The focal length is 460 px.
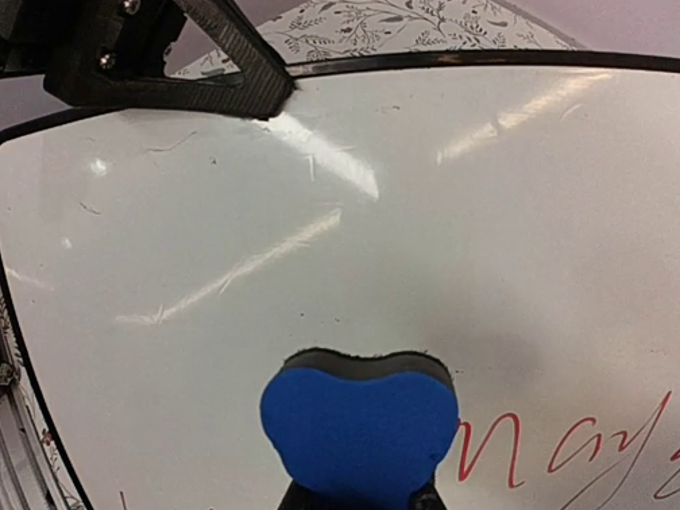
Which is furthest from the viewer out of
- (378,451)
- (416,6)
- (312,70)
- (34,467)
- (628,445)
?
(416,6)

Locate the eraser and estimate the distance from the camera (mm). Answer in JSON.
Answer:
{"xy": [358, 431], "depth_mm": 81}

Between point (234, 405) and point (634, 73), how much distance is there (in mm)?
205

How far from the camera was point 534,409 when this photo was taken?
0.169 meters

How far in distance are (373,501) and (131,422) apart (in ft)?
0.537

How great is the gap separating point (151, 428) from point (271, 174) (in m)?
0.135

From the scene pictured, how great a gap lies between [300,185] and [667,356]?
0.165m

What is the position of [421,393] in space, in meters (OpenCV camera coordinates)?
(0.015, 0.025, 0.079)

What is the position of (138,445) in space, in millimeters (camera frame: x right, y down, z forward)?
(-102, 95, 203)

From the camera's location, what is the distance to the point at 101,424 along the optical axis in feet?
0.665

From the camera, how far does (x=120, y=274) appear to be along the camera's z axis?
7.00 inches

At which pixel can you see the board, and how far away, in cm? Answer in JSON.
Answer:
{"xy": [460, 235], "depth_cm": 15.6}

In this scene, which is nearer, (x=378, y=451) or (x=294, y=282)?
(x=378, y=451)

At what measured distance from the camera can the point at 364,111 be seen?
149mm

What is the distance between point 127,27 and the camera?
13.2 centimetres

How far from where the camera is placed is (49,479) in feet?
0.982

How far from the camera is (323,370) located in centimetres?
8.3

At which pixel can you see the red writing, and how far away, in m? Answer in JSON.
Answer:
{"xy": [571, 458], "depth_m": 0.173}

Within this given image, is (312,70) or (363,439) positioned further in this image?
(312,70)

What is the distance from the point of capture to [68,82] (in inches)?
5.32
